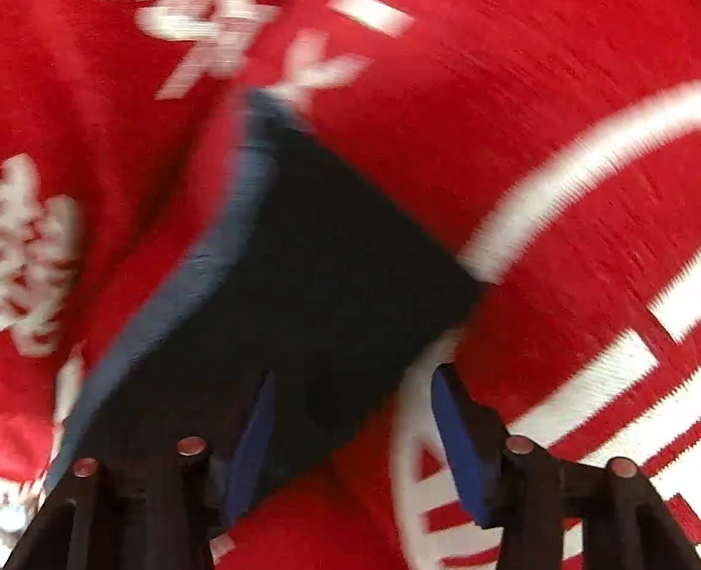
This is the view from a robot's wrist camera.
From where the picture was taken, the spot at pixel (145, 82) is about 190 mm away.
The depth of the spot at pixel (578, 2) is 95 mm.
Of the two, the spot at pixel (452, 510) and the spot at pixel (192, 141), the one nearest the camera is the spot at pixel (452, 510).
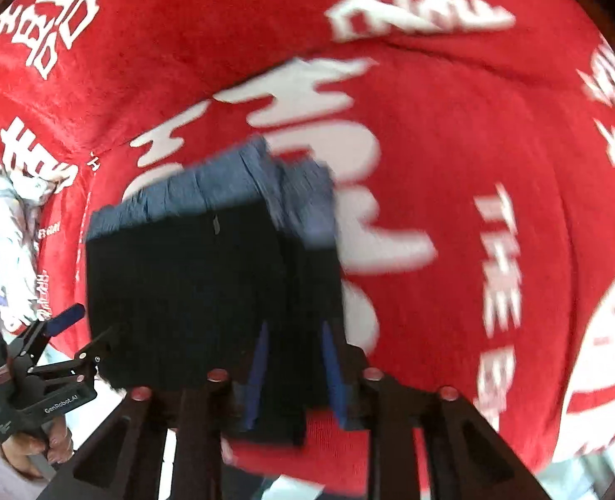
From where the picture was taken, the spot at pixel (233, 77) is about 239 mm away.
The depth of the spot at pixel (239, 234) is 147 mm.
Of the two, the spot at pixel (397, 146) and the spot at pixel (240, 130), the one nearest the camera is the spot at pixel (397, 146).
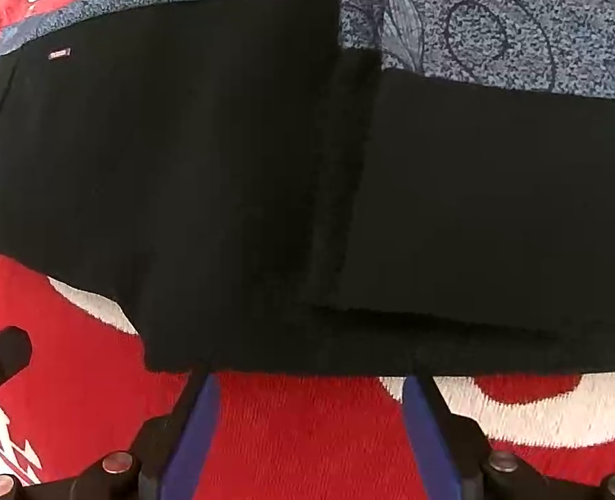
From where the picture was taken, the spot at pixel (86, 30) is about 208 mm away.
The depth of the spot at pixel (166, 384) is 184 mm.
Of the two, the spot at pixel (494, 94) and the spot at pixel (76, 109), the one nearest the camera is the spot at pixel (494, 94).
